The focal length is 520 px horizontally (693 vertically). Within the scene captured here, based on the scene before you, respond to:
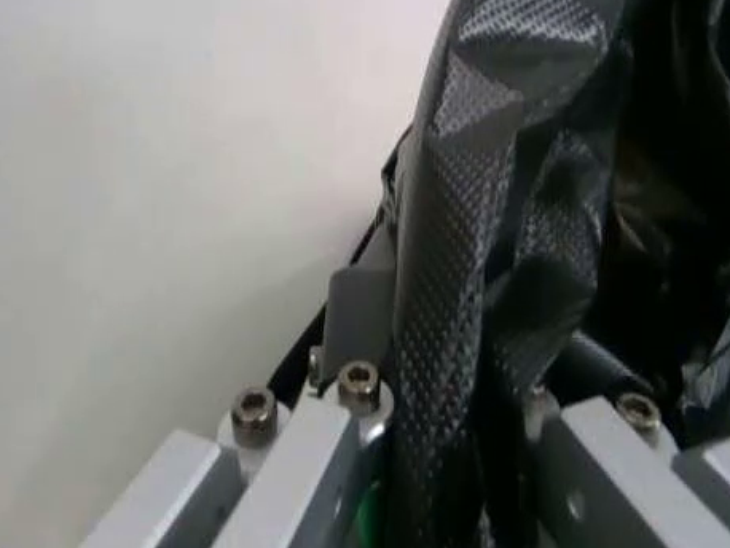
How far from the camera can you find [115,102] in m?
0.367

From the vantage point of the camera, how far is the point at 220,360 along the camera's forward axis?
0.458 meters

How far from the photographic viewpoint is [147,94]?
0.370 metres

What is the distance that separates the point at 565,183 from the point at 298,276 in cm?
34.9

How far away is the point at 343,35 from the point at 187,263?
0.607ft

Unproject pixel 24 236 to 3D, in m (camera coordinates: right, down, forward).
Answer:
(-0.256, -0.021, 0.385)

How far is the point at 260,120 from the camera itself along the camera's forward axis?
15.51 inches

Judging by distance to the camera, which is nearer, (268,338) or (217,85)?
(217,85)

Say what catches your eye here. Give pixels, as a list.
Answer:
- bag (496, 271)

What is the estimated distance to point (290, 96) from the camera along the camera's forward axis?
0.392 meters

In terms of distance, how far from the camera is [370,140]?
418 mm

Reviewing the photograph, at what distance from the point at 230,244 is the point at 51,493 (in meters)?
0.246

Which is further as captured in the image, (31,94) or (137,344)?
(137,344)

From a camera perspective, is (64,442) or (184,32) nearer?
(184,32)

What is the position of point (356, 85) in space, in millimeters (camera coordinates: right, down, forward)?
(-7, -110, 401)

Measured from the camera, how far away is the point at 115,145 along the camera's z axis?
37.7 cm

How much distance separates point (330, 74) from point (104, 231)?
0.647 feet

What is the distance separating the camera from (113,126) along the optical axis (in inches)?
14.66
